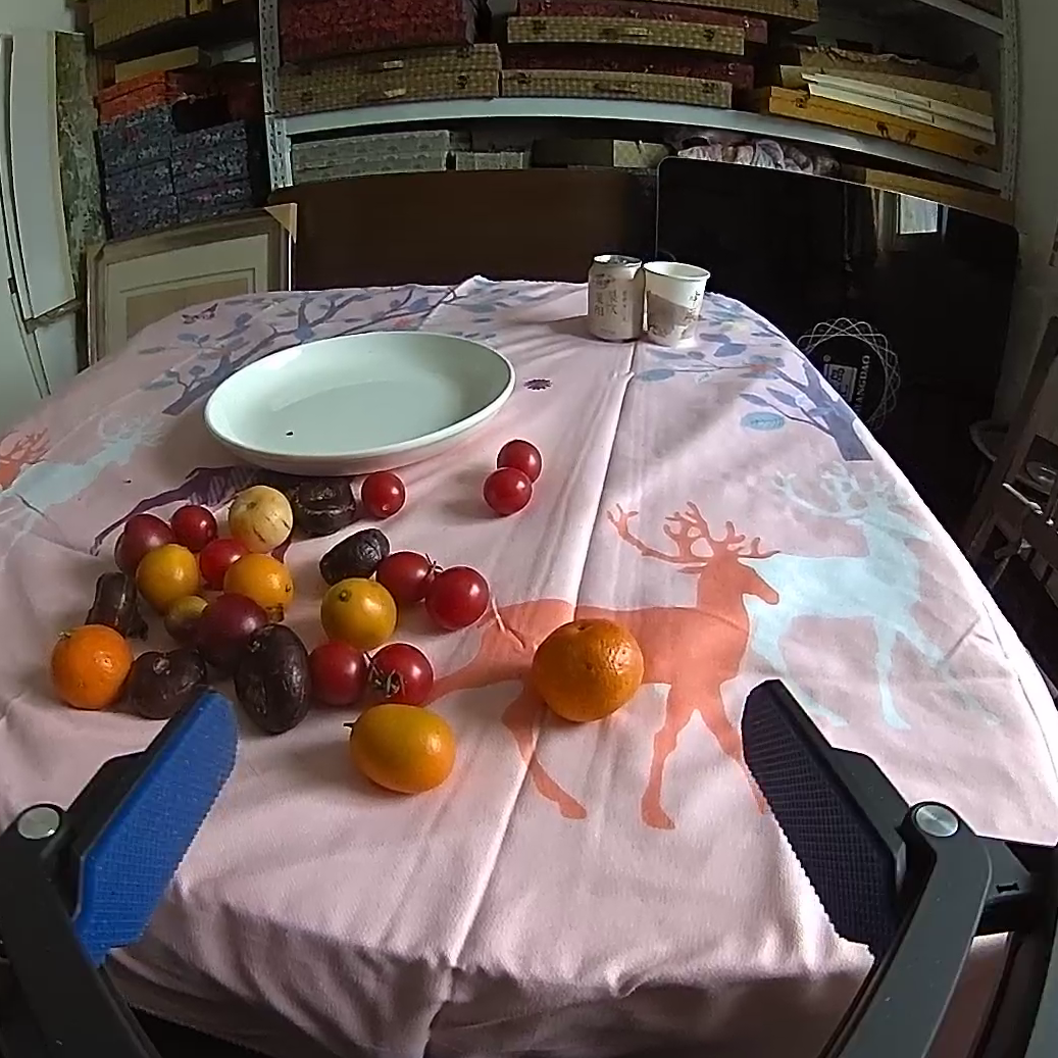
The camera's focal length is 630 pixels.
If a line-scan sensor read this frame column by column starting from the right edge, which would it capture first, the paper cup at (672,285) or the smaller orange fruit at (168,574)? The paper cup
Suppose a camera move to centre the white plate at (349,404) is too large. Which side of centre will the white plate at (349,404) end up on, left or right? Right
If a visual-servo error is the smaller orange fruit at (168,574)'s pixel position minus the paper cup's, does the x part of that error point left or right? Left
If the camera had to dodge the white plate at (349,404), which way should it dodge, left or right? Right
